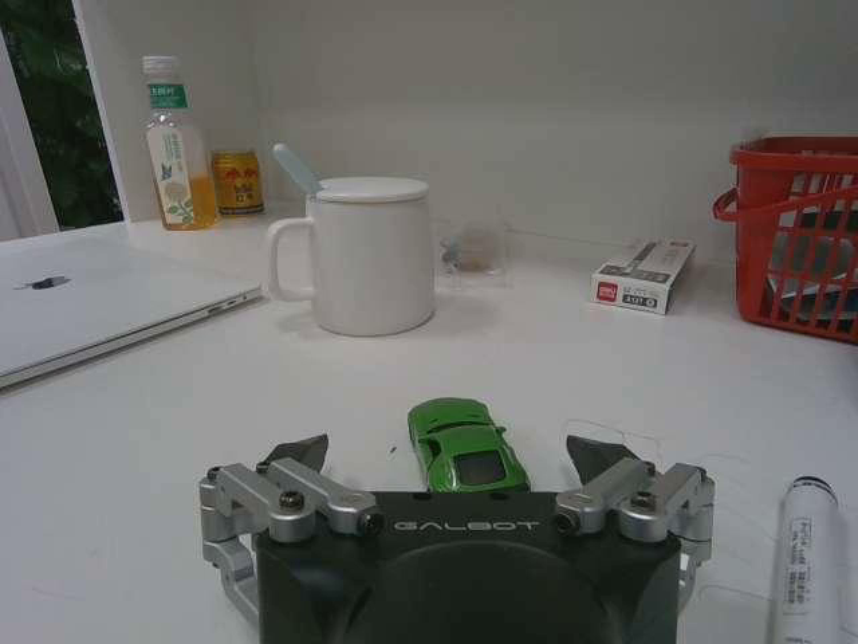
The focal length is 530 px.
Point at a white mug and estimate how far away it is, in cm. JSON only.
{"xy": [365, 254], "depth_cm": 33.7}
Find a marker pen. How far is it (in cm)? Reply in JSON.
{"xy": [807, 556], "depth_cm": 16.8}
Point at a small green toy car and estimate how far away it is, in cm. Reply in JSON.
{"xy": [465, 447], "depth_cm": 20.4}
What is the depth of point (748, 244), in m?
0.35
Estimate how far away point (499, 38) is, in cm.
57.3
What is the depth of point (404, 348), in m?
0.34
